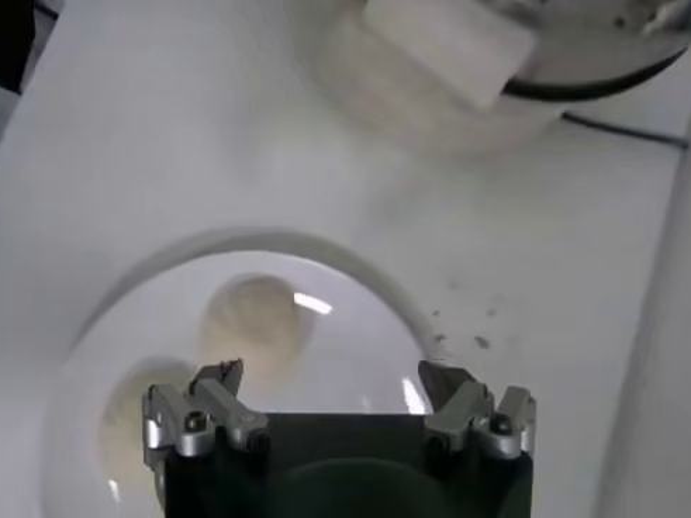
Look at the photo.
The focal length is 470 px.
Input: The baozi seen at [252, 317] is how far from the camera?
a. 3.3 inches
b. 7.0 inches
c. 14.8 inches
Output: c
Input: How far is point [322, 339] from me, looking through this camera?
a. 15.3 inches
b. 3.7 inches
c. 7.5 inches
d. 1.8 inches
Output: a
Input: How far is point [292, 89] from me, looking through this camera?
a. 9.9 inches
b. 16.3 inches
Output: b
Input: Give an estimate of the distance between the baozi seen at [252, 317] and point [201, 175].
a. 3.6 inches
b. 5.0 inches
Output: b
Input: Which sits in front relative to the camera, point [597, 248] or point [201, 175]?
a. point [201, 175]
b. point [597, 248]
Output: a
Input: Estimate the camera's range to point [197, 282].
a. 7.7 inches
b. 14.1 inches
Output: b
